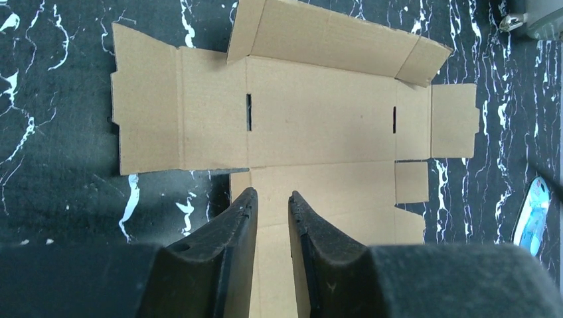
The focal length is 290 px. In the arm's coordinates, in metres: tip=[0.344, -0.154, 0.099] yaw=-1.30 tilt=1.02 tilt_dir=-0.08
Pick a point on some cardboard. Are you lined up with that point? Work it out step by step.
Cardboard: pixel (296, 108)
Where the gripper would land, going straight down: (218, 189)
Offset right in the image ≈ 0.068 m
Offset up in the image ≈ 0.070 m
Image right, in the arm's axes = (cos(yaw), sin(yaw)) = (cos(-1.30), sin(-1.30)) = (0.267, -0.964)
Image up, in the arm's axes = (-sin(yaw), cos(yaw)) = (0.964, 0.267)
Move = offset right × image right + offset up × image up = 0.068 × (0.267, -0.964) + 0.070 × (0.964, 0.267) = (0.086, -0.047) m
Target = tip + move = (0.344, -0.154) + (0.086, -0.047) = (0.430, -0.201) m
Length of the move = √(0.086² + (-0.047)²) = 0.098 m
Lined up (within 0.02 m)? 0.098 ≥ 0.02, so no
